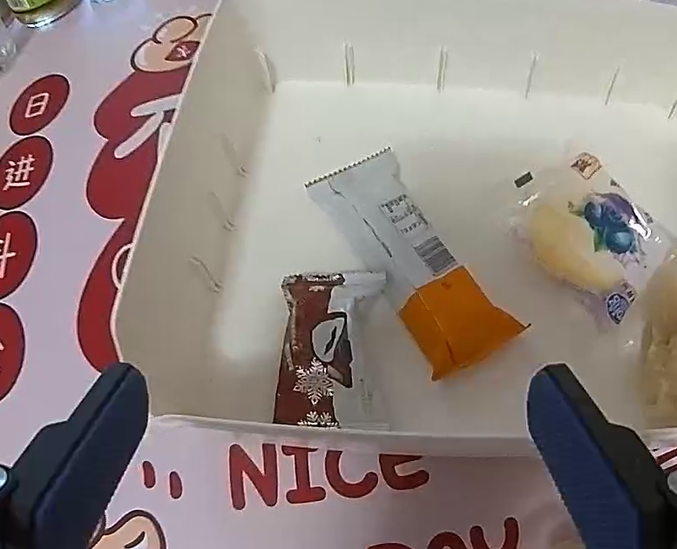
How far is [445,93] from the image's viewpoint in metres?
0.326

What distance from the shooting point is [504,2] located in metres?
0.263

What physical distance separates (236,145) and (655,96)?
27.7 cm

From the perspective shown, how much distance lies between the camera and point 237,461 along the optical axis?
9.40 inches

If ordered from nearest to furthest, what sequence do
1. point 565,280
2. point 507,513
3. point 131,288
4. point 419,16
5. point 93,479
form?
1. point 93,479
2. point 131,288
3. point 507,513
4. point 565,280
5. point 419,16

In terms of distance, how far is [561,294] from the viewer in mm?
264

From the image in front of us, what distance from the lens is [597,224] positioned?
0.788 ft

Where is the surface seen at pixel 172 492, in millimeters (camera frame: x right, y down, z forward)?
(-78, 105, 232)

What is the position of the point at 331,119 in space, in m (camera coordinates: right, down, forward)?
(-0.004, -0.095, 0.322)

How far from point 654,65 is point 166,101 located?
328 millimetres

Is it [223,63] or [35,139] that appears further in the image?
[35,139]

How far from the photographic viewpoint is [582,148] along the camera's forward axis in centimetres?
30.5

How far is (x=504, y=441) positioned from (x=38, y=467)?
14.5 cm

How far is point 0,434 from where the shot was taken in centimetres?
24.4

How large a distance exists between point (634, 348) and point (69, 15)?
19.98 inches

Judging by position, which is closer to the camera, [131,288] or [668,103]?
[131,288]

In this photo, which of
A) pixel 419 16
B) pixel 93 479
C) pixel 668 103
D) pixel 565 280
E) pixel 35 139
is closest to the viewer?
pixel 93 479

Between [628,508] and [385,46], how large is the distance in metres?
0.292

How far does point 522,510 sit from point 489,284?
116 mm

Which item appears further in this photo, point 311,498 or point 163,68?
point 163,68

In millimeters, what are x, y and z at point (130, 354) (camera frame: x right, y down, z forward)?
(-76, 30, 186)

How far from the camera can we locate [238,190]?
0.294 meters

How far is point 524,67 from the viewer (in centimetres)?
30.3
